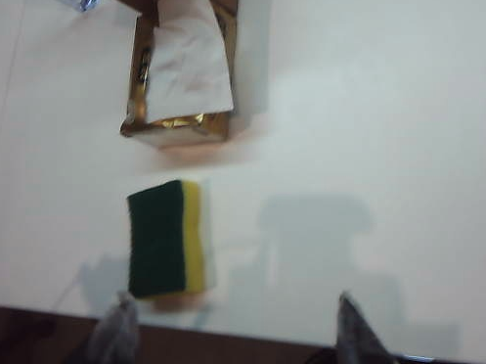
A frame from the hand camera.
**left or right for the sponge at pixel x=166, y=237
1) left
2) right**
1) left

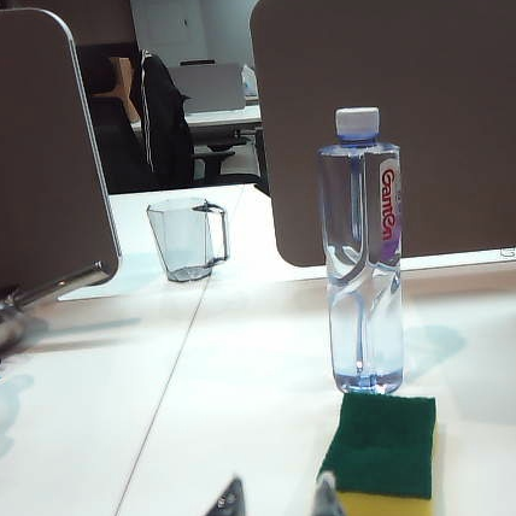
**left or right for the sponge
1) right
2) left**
1) right

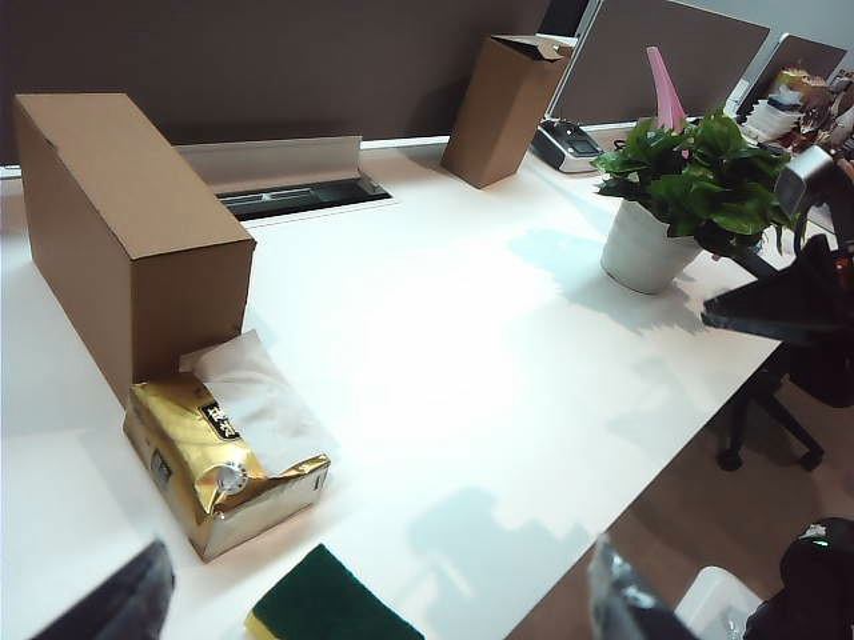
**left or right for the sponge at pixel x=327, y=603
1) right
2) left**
2) left

